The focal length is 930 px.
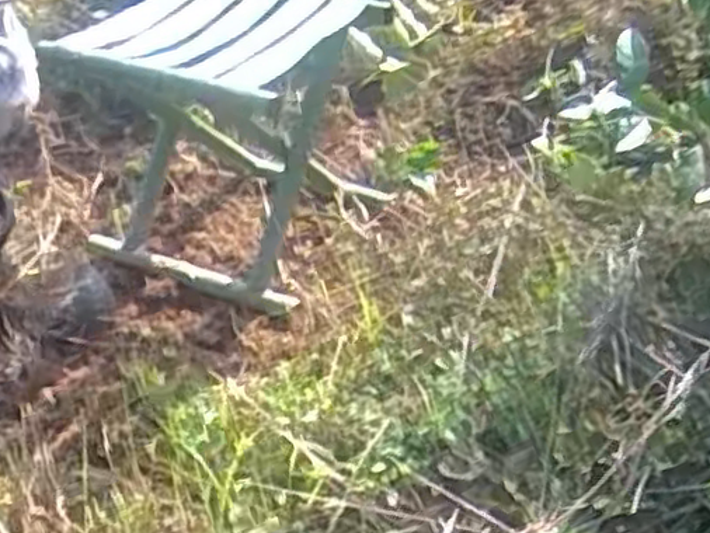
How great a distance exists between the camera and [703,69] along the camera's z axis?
1011mm

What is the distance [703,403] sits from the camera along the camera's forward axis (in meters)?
0.688

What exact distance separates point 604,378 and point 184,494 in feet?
1.098

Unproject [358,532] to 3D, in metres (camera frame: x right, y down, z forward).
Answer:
(0.003, 0.193, 0.678)

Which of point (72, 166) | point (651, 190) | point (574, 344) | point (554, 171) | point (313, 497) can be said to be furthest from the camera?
point (72, 166)

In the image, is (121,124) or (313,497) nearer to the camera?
(313,497)

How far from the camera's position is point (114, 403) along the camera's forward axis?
84.5cm

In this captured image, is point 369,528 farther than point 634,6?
No

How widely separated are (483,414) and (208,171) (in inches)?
21.40

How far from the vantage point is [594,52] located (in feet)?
3.660

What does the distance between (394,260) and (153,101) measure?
32.3cm

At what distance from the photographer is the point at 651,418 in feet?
2.265

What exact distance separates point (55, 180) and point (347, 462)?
21.62 inches

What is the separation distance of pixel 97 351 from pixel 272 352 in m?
0.177

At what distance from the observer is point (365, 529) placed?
0.679 meters

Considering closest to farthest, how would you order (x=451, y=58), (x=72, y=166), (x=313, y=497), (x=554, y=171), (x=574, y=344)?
(x=313, y=497) → (x=574, y=344) → (x=554, y=171) → (x=72, y=166) → (x=451, y=58)

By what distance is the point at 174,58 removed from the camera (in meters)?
0.894

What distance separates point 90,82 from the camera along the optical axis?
1.162m

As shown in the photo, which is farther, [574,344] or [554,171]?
[554,171]

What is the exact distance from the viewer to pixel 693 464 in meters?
0.680

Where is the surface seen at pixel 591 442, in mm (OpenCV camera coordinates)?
(176, 131, 694)

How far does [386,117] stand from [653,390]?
0.572m

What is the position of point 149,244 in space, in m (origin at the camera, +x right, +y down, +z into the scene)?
(-0.232, -0.025, 1.045)
